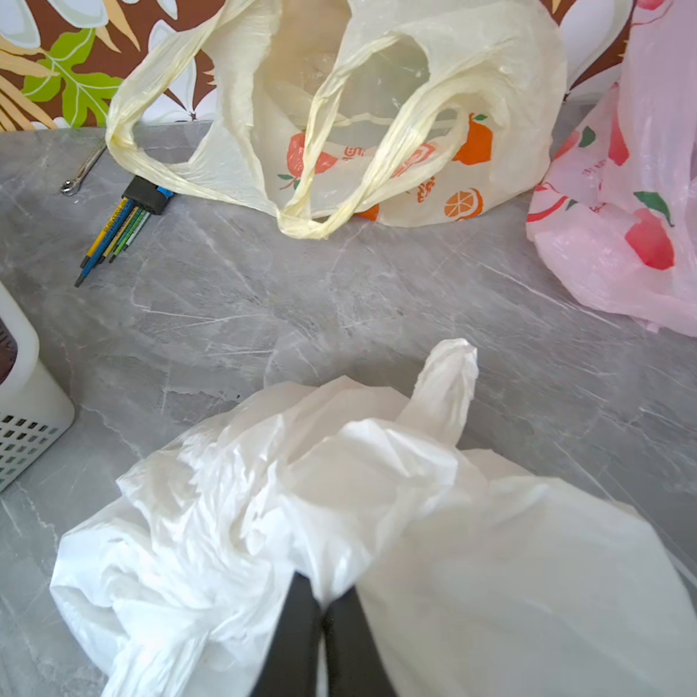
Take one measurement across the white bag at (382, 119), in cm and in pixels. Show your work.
Physical span ≈ 33.4 cm
Endpoints: (107, 119), (554, 119)
Span in pixels = 554 − 107 = 447 px
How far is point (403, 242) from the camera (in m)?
0.398
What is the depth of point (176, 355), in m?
0.378
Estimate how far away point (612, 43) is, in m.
0.431
